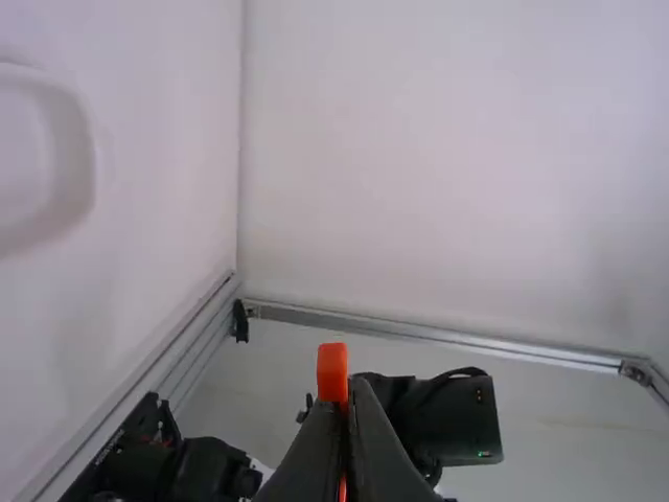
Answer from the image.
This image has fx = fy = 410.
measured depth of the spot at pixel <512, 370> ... 37.7 inches
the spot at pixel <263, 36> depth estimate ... 32.3 inches
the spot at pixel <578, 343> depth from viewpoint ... 38.1 inches
